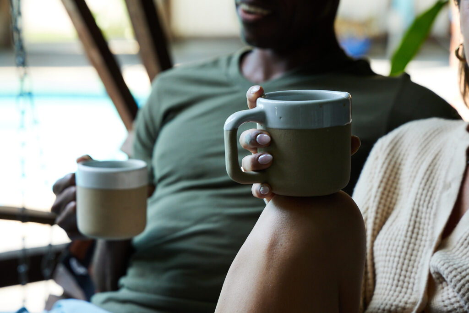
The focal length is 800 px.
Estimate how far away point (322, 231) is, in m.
0.82
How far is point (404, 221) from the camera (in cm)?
99.4
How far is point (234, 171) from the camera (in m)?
0.79
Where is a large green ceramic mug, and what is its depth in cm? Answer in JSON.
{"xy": [297, 141], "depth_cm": 77.3}
